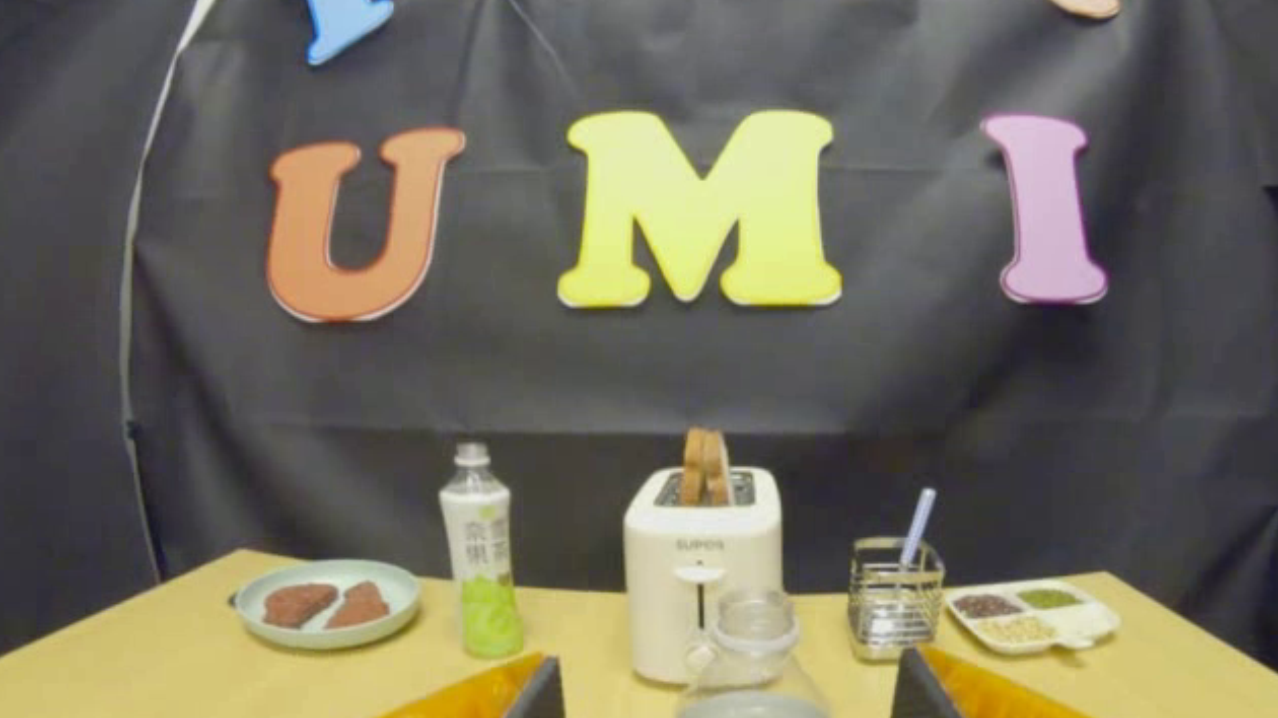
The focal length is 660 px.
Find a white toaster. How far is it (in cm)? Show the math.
Pixel: (704, 550)
Opposite edges: (627, 578), (779, 573)
Span in the image = √((779 − 627)² + (578 − 573)²) = 152 px
True span ≈ 11.6 cm
Distance = focal length × true span ÷ span in the image = 660 × 11.6 ÷ 152 = 50.4 cm
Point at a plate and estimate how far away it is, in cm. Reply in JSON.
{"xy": [343, 570], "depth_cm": 63.6}
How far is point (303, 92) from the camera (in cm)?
74.9
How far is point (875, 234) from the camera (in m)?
0.772
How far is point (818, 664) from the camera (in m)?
0.533
